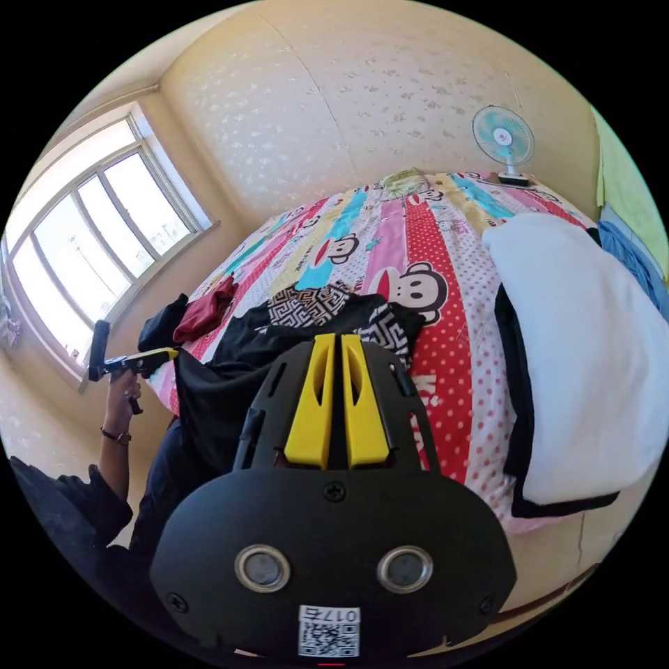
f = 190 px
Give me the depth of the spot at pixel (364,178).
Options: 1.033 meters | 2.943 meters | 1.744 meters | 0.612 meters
1.033 meters
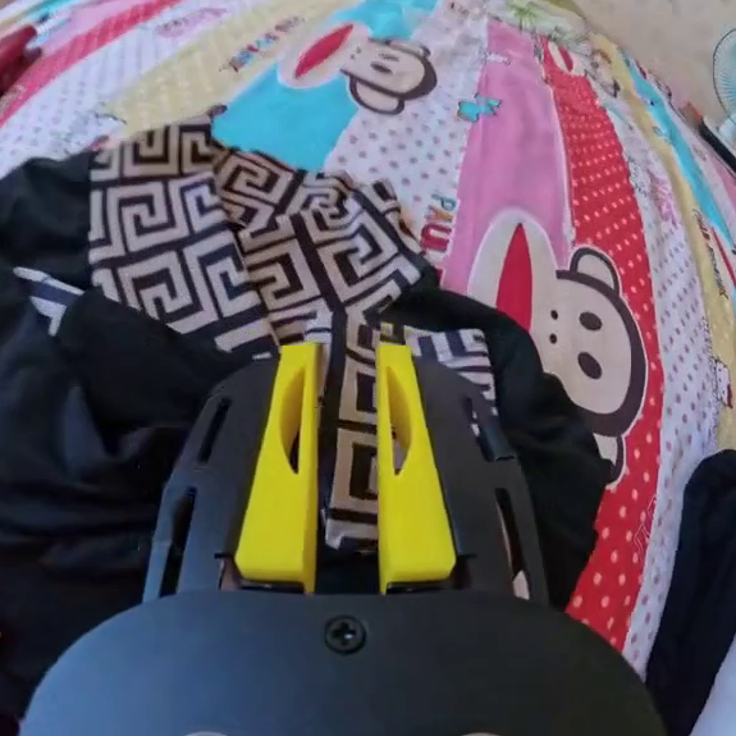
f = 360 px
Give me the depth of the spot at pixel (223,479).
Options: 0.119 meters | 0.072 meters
0.072 meters
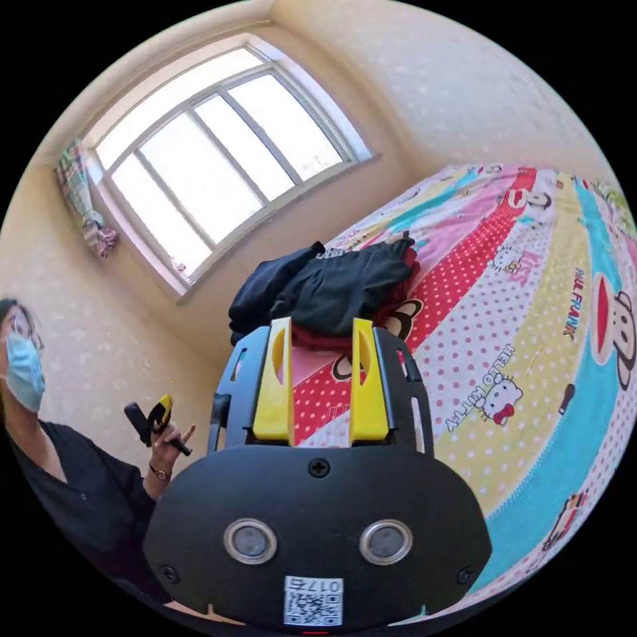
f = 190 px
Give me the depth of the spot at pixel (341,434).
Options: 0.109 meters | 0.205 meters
0.205 meters
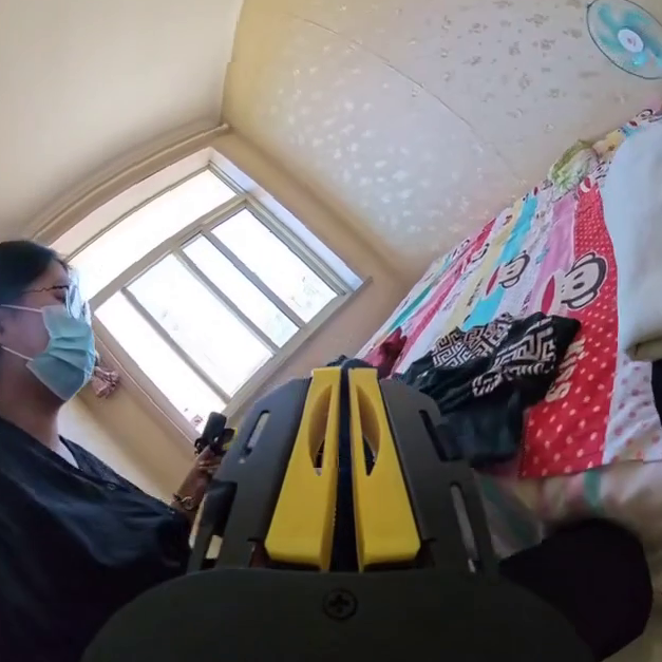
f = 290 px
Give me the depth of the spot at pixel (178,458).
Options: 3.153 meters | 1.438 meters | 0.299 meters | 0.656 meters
1.438 meters
